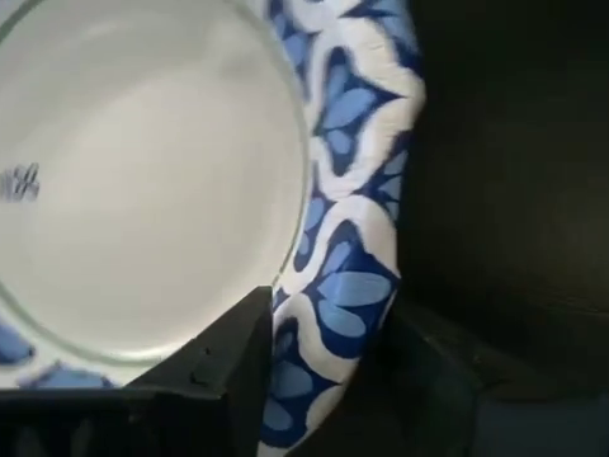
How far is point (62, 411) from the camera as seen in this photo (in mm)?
34

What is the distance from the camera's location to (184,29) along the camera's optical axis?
126 mm

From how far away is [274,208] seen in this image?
0.124 meters

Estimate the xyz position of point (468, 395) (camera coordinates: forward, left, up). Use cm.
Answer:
(6.2, -2.4, -2.5)

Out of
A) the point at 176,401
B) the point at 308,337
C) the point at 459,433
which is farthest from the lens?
the point at 308,337

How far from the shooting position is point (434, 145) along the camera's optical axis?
137 mm

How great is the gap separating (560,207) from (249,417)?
0.380 feet

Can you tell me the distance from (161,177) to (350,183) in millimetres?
68

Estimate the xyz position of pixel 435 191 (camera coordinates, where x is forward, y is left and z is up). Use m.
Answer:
(0.137, -0.043, 0.012)

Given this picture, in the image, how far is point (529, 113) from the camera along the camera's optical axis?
0.441 ft

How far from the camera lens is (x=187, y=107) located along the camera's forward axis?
0.430ft

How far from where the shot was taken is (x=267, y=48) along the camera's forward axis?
12.0 centimetres

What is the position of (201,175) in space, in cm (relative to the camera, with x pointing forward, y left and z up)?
(13.1, 3.4, 1.7)

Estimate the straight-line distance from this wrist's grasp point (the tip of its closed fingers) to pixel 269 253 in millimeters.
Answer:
25

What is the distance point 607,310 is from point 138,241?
15.1cm

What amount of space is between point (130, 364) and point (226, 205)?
0.061 m

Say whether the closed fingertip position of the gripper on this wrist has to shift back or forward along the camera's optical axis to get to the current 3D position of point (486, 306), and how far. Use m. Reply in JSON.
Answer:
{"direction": "forward", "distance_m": 0.025}

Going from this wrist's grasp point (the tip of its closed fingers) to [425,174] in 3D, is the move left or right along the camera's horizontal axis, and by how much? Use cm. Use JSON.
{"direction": "right", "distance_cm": 3.4}

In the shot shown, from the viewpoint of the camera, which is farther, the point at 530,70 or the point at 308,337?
the point at 530,70

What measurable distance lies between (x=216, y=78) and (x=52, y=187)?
0.068m

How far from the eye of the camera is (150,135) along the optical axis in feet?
0.436

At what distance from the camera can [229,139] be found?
0.129 metres

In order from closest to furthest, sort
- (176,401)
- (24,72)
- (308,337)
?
(176,401), (308,337), (24,72)

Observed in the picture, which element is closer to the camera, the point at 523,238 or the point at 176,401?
the point at 176,401

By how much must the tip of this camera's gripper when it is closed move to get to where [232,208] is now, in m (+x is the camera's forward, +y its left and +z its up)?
(0.020, 0.028, 0.026)

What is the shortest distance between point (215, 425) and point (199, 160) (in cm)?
9.5

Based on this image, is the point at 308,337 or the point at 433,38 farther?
the point at 433,38
